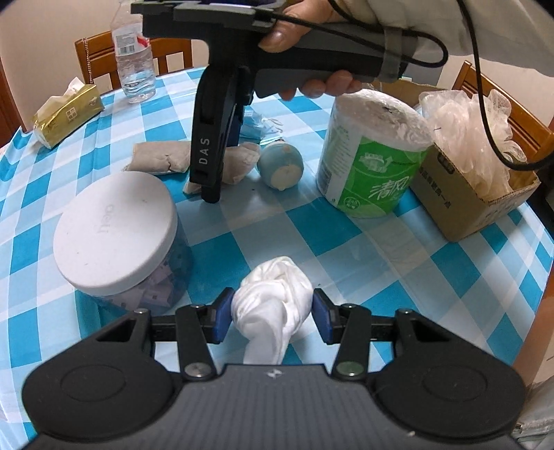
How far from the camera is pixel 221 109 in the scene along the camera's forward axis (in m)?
0.133

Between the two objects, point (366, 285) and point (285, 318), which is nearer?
point (285, 318)

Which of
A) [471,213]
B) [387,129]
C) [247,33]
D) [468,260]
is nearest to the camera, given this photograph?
[247,33]

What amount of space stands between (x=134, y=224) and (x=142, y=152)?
15.7 cm

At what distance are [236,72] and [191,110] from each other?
0.261m

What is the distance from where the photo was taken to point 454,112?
227mm

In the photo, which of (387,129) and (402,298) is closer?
(387,129)

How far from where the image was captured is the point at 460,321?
186 millimetres

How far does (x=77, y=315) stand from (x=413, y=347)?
0.783 feet

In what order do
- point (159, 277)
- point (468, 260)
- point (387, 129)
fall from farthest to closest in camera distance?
point (468, 260)
point (387, 129)
point (159, 277)

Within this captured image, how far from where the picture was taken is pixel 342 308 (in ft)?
0.337

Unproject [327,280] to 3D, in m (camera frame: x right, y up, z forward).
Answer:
(0.043, -0.040, 0.207)

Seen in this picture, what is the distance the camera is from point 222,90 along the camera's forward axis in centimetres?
12.7

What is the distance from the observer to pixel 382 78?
168 mm

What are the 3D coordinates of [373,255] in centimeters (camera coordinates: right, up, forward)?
(8.9, -2.2, 22.3)

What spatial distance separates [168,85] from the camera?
419 millimetres

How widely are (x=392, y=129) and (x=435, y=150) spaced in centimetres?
8.5

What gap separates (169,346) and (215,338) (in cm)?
9.6

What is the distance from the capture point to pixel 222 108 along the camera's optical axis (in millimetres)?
133

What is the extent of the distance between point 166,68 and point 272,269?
847 mm

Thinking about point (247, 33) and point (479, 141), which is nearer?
point (247, 33)

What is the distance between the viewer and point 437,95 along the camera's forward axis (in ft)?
0.843

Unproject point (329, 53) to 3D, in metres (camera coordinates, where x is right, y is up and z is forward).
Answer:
(0.039, 0.125, 0.148)
